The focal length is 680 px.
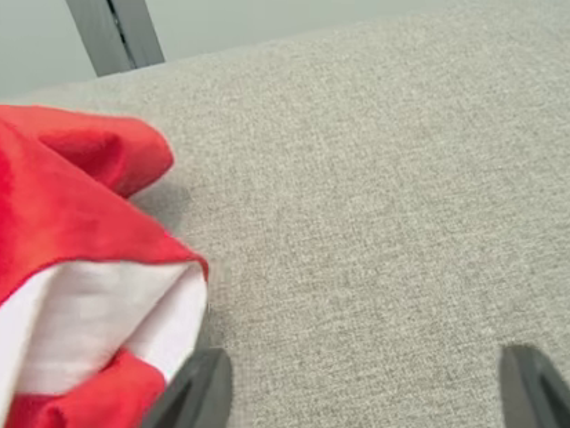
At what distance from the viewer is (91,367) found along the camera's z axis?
0.535ft

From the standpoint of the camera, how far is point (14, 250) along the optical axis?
0.156 m

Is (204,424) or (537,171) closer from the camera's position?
(204,424)

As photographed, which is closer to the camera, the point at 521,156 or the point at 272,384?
the point at 272,384

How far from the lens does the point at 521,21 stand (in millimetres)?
358

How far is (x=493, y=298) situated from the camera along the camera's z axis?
0.628 feet

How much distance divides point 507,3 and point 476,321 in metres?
0.253

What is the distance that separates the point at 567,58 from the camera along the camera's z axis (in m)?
0.311

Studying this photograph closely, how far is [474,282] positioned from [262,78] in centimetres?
18.4

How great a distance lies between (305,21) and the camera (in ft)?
2.228

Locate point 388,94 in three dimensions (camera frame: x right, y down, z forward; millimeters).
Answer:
(46, -52, 305)

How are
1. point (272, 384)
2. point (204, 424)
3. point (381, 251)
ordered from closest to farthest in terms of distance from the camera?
point (204, 424) → point (272, 384) → point (381, 251)

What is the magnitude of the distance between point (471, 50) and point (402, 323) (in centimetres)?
18.9

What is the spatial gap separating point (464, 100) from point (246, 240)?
121mm

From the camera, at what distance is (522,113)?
0.893 feet

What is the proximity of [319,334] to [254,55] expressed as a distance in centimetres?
22.3

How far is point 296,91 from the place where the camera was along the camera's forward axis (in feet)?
1.059

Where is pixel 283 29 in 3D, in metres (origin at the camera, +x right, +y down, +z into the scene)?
(0.001, -0.174, 0.680)

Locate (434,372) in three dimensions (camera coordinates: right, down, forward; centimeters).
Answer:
(4.0, 4.2, 17.4)

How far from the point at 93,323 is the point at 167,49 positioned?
0.551 m

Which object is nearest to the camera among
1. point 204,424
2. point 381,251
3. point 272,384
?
point 204,424

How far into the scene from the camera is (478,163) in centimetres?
24.8
